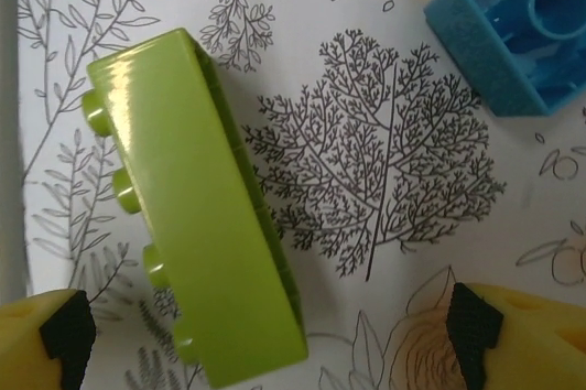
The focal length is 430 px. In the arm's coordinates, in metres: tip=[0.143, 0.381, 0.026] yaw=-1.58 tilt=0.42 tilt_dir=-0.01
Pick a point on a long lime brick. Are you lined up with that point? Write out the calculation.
Long lime brick: at (197, 256)
Where the gripper would land: (270, 307)
Gap right in the image ≈ -0.013 m
Gap up in the image ≈ 0.017 m
Image right, in the arm's axes = (cos(yaw), sin(yaw)) = (cos(-1.58), sin(-1.58)) = (-0.009, -1.000)
Image up, in the arm's axes = (-sin(yaw), cos(yaw)) = (1.000, -0.009)
Move = gap right × image right + gap up × image up = -0.013 × (-0.009, -1.000) + 0.017 × (1.000, -0.009) = (0.017, 0.013) m
New position = tip + move = (0.143, 0.381) + (0.017, 0.013) = (0.160, 0.394) m
Distance to move = √(0.017² + 0.013²) = 0.021 m
Lined up (within 0.02 m)? 0.021 ≥ 0.02, so no
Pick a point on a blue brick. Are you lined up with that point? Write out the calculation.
Blue brick: at (527, 24)
Where the gripper would land: (270, 307)
Gap right in the image ≈ 0.051 m
Gap up in the image ≈ 0.058 m
Image right, in the arm's axes = (cos(yaw), sin(yaw)) = (cos(-1.58), sin(-1.58)) = (-0.009, -1.000)
Image up, in the arm's axes = (-sin(yaw), cos(yaw)) = (1.000, -0.009)
Move = gap right × image right + gap up × image up = 0.051 × (-0.009, -1.000) + 0.058 × (1.000, -0.009) = (0.058, -0.052) m
New position = tip + move = (0.143, 0.381) + (0.058, -0.052) = (0.201, 0.329) m
Distance to move = √(0.058² + (-0.052)²) = 0.078 m
Lined up (within 0.02 m)? 0.078 ≥ 0.02, so no
